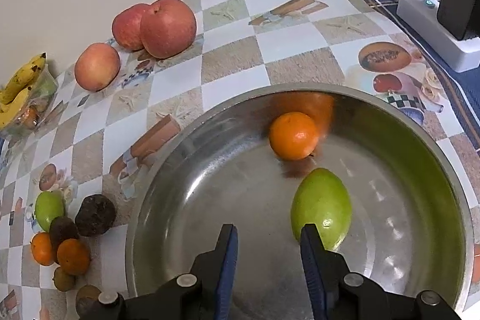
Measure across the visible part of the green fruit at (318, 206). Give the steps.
Real size ≈ 3.6 cm
Edge pixels: (293, 198), (351, 217)
Size in pixels = √((351 - 293)² + (217 - 198)²) = 61 px
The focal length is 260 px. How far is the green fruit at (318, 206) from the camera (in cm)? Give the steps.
Distance from the camera = focal length × real size / size in pixels = 260 × 3.6 / 61 = 15.3 cm
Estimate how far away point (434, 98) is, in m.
0.188
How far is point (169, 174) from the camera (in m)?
0.195
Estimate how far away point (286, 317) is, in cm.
15.5
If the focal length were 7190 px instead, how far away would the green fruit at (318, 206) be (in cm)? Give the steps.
Distance from the camera = focal length × real size / size in pixels = 7190 × 3.6 / 61 = 424.3 cm
